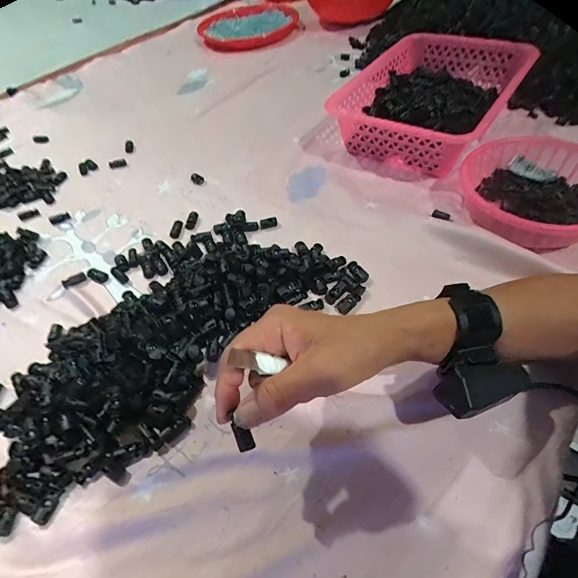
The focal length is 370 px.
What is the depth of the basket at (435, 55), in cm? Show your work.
Opposite edges: (326, 109), (539, 52)
Physical size ≈ 34.7 cm
Size in pixels = √((539 − 326)² + (109 − 52)²) = 220 px
Depth = focal length × physical size ÷ size in pixels = 370 × 34.7 ÷ 220 = 58.4 cm
